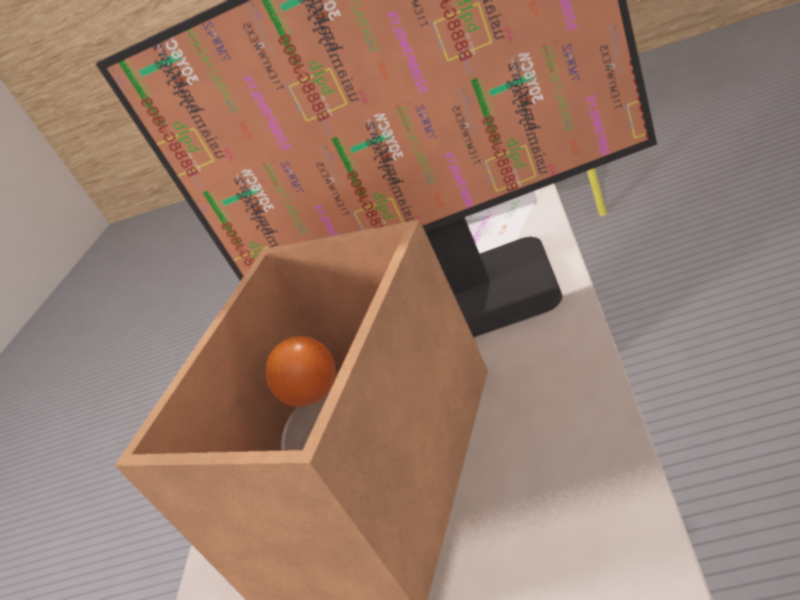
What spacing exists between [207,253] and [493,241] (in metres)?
2.923

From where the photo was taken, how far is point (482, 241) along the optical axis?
1.052 metres

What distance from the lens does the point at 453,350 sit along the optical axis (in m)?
0.751

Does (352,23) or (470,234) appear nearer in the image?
(352,23)

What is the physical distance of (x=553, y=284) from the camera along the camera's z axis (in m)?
0.891

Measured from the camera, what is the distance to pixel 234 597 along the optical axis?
723mm

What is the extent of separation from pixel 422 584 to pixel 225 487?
0.658 ft

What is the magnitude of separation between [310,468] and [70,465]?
2.542m

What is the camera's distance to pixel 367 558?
0.577 m

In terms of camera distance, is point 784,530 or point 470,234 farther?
point 784,530

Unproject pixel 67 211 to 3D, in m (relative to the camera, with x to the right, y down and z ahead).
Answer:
(-2.081, -0.554, 4.430)

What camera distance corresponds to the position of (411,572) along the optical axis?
0.614 m

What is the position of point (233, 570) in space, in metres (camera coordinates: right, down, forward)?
(-0.158, 0.257, 0.673)

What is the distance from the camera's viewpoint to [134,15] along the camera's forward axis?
12.443 feet

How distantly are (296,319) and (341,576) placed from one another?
0.313m

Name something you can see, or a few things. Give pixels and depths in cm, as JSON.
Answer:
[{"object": "monitor", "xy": [388, 123], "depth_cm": 80.5}]

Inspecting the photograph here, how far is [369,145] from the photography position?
32.27 inches

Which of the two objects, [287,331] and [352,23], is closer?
[352,23]
